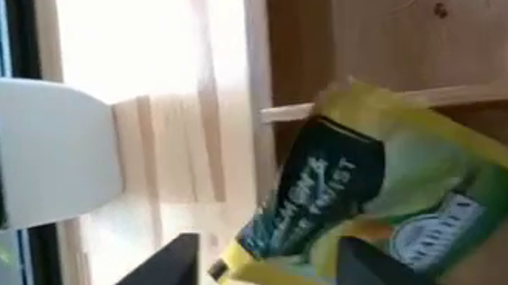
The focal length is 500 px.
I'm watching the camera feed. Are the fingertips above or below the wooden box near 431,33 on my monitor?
below

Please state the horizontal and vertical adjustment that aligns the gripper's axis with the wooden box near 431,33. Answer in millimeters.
50 to the right and 45 up

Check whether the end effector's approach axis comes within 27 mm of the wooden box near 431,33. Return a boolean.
false

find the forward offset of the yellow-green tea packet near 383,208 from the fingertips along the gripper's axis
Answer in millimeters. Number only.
17

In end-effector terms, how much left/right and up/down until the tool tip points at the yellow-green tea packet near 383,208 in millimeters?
27 to the right and 6 up

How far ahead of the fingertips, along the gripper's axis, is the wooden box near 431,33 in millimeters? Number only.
60

